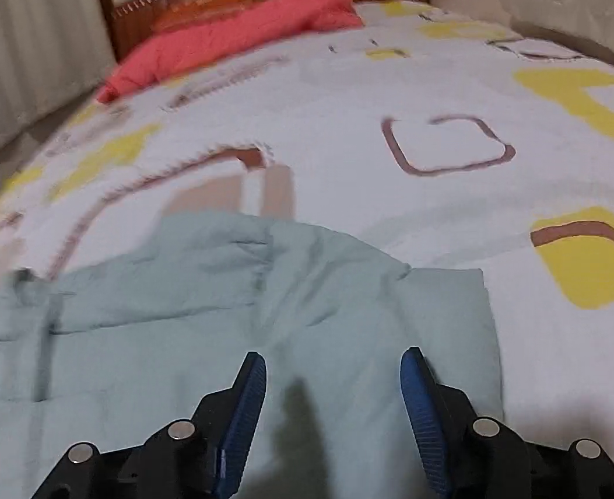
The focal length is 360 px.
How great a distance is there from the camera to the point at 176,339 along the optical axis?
0.18 m

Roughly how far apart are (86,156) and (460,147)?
25.53 inches

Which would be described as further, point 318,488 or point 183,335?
point 183,335

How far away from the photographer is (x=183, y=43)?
0.97 metres

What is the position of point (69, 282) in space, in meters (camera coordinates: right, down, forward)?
(-0.196, 0.023, 0.248)

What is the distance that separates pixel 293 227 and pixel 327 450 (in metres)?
0.13

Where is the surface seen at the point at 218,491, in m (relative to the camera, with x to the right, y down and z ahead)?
(-0.020, 0.051, 0.063)

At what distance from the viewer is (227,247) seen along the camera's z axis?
0.22 metres

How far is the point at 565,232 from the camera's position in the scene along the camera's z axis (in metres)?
0.19

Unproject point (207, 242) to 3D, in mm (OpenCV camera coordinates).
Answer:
(-65, -5, 229)

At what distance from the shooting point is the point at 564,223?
19.7cm

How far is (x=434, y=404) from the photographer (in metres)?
0.08

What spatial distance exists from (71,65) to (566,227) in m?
1.93

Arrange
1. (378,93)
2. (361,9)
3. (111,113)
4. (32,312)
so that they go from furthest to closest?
(361,9) > (111,113) > (378,93) > (32,312)

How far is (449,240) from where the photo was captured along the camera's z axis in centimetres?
21.3

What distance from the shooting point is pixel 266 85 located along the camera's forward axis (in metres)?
0.57

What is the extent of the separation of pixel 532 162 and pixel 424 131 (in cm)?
11.0

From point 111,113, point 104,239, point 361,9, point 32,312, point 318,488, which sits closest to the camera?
point 318,488

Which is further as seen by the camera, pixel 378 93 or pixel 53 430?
pixel 378 93

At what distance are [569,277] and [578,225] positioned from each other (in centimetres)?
5.2

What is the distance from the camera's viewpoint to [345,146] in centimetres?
33.2

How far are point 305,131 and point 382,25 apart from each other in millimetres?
786

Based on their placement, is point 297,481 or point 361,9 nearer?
point 297,481
